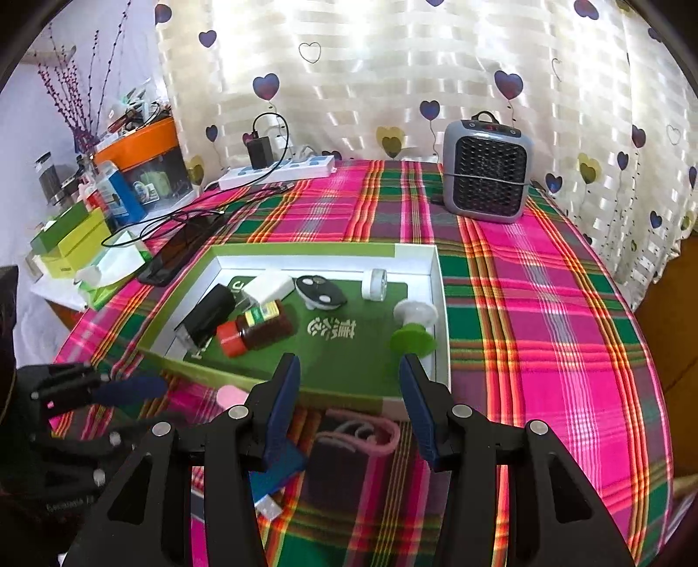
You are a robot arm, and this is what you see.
**Question:** Find the depth of point 192,401. Give it in cm.
**Answer:** In this image, the depth of point 192,401 is roughly 17.4 centimeters.

**Question:** Length of the straight line joining point 274,435 and point 400,495? Give it in cm.
**Answer:** Measured in 3D, the distance from point 274,435 to point 400,495 is 10.2 centimeters.

**Question:** Distance between point 438,420 and point 343,443 please
Give it in cm.
**Answer:** The Euclidean distance from point 438,420 to point 343,443 measures 8.6 centimeters.

**Question:** Now determine: point 274,435 or point 343,443, which is farther from the camera?
**Answer:** Between point 274,435 and point 343,443, the greater distance from the camera belongs to point 343,443.

**Question:** Does point 400,495 or point 316,123 sit farther from the camera?
**Answer:** Looking at point 400,495 and point 316,123, the one further back is point 316,123.

**Question:** distance point 221,377 and point 192,401
Give it in cm.
**Answer:** Point 221,377 and point 192,401 sit about 5.5 centimeters from each other.

